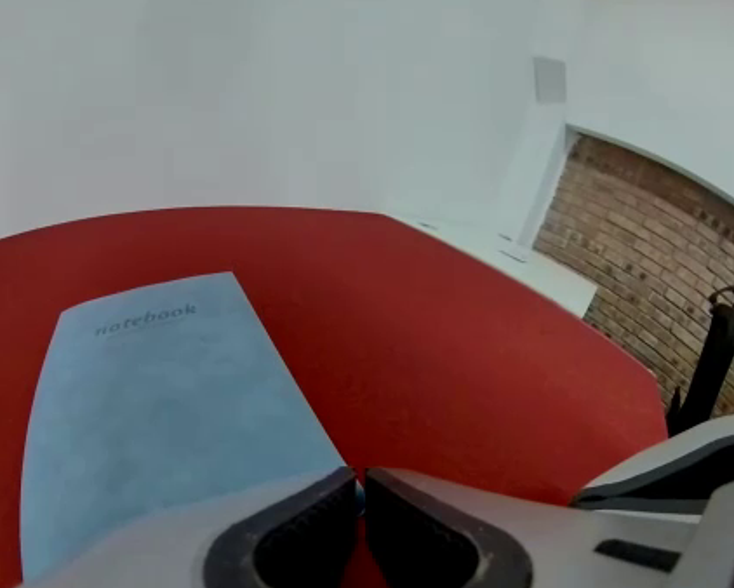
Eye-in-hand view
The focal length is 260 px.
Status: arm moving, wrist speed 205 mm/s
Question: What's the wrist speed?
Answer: 205 mm/s

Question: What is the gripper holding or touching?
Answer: The gripper doesn't appear to be holding anything, though its tips are close to the edge of the notebook.

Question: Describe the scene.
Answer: A pale blue notebook lies on a red surface, with dark gripper fingers at the bottom of the view. Behind it is a plain whitish wall, and on the right there is a brick wall beyond a white-edged opening. A dark upright object stands at the far right.

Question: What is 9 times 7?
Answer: 63

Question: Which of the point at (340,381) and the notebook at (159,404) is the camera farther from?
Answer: point at (340,381)

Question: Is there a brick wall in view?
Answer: Yes, on the right.

